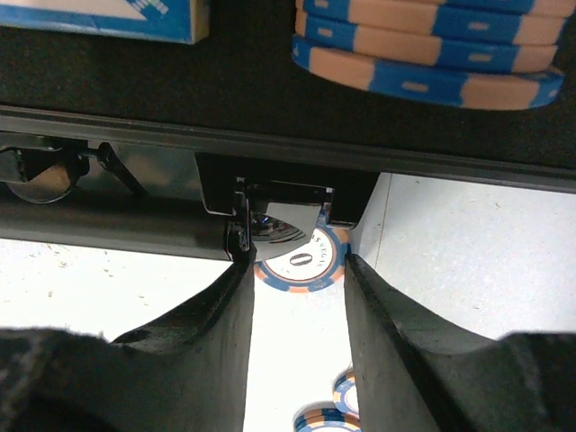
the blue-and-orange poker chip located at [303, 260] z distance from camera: 15.0 cm
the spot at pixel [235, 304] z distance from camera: 9.6 cm
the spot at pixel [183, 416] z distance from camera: 6.1 cm
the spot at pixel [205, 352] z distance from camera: 6.7 cm
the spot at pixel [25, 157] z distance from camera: 7.7 cm
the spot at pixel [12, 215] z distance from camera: 11.9 cm
